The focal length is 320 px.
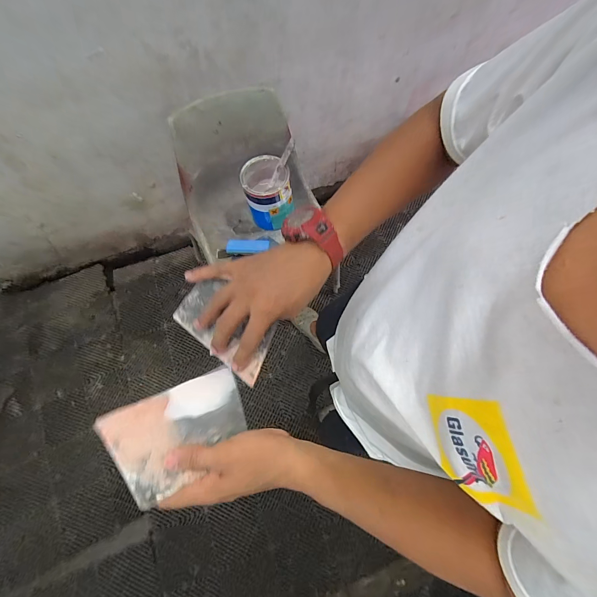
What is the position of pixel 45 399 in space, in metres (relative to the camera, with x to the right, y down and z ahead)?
(-1.124, 0.449, 1.432)

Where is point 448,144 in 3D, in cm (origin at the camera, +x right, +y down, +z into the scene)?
(16.6, -17.2, 35.8)

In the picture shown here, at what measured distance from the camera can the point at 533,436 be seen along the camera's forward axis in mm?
202

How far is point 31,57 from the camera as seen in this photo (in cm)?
88.5

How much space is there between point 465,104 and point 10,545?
1.82 meters

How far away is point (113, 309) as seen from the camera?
1.59 meters

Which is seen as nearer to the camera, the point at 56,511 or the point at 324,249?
the point at 324,249

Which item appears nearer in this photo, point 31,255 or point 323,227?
point 323,227

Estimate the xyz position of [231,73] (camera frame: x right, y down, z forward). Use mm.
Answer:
(-240, -810, 1161)

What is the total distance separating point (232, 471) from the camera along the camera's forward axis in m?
0.31

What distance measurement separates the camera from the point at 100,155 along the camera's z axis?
1.21 m

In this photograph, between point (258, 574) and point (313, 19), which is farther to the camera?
point (258, 574)

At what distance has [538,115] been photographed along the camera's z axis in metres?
0.24

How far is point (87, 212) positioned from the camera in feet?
4.63

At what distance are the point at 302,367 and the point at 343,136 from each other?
1144mm

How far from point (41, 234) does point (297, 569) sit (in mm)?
1729

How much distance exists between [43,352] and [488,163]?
1.86m

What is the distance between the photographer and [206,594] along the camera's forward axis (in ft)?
3.79

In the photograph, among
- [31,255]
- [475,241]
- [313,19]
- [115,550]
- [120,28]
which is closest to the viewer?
[475,241]

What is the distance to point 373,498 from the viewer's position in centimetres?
31.9

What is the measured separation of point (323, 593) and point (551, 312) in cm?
140.0

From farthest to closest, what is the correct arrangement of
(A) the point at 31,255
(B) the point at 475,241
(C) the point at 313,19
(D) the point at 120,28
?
(A) the point at 31,255 > (C) the point at 313,19 > (D) the point at 120,28 > (B) the point at 475,241

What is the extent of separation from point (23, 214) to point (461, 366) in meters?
1.69
